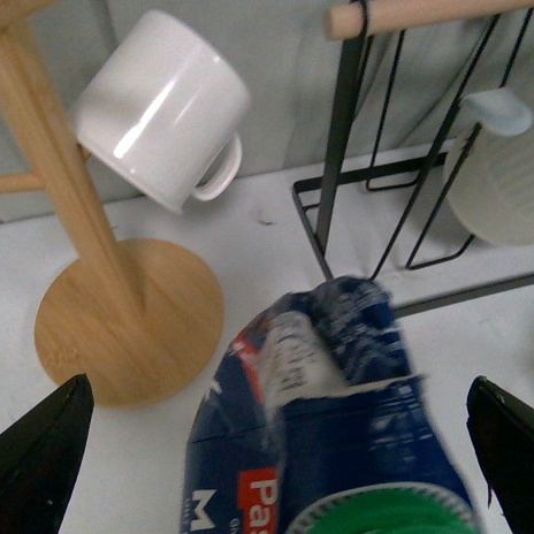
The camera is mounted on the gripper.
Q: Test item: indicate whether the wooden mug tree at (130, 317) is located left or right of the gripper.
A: Left, I think.
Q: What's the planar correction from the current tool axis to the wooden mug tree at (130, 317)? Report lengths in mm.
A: Move the gripper 71 mm left and 96 mm down.
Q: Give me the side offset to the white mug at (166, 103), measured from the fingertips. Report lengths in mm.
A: About 35 mm left.
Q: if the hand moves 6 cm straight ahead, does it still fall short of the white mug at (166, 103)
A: Yes
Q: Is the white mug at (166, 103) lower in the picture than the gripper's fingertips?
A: No.
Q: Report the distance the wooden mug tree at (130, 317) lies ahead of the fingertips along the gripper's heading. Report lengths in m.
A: Around 0.166 m forward.
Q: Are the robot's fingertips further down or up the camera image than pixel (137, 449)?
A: The robot's fingertips are further up in the camera image.
